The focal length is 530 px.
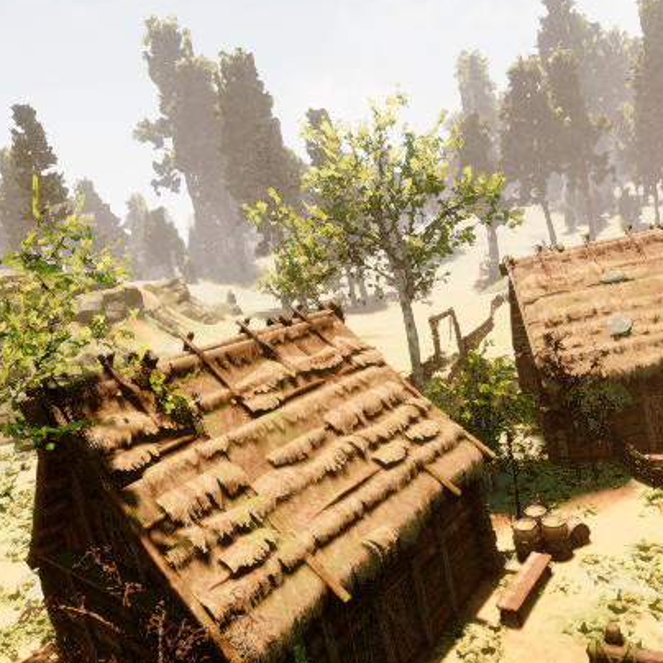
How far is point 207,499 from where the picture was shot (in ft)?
31.8

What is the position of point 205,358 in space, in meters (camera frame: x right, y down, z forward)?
(-2.88, 0.66, 12.38)

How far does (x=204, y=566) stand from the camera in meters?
8.86

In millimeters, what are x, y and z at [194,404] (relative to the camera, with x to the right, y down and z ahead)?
(-2891, 1589, 11353)

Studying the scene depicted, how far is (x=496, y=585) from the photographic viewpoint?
1348 centimetres

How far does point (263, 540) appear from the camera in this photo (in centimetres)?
933

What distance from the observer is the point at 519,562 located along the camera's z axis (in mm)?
14206

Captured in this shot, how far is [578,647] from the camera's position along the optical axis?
10692mm

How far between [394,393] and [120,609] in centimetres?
792

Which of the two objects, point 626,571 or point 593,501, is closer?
point 626,571

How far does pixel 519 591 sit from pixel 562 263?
558 inches

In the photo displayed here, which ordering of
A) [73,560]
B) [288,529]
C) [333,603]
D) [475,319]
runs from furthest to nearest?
1. [475,319]
2. [73,560]
3. [288,529]
4. [333,603]

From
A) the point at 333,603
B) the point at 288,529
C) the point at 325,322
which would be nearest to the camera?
the point at 333,603

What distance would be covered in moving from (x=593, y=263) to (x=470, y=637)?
1564 cm

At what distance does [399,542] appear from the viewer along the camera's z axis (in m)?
10.8

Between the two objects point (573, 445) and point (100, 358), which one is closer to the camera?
point (100, 358)

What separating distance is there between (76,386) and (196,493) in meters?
3.32

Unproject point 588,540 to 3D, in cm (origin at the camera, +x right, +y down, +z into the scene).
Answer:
(733, 599, 1439)

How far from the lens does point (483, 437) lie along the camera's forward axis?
1845cm

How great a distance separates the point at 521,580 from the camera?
1257 cm

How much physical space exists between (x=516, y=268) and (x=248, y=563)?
1771cm

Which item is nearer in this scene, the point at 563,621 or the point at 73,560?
the point at 563,621

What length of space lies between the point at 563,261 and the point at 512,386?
33.0 ft
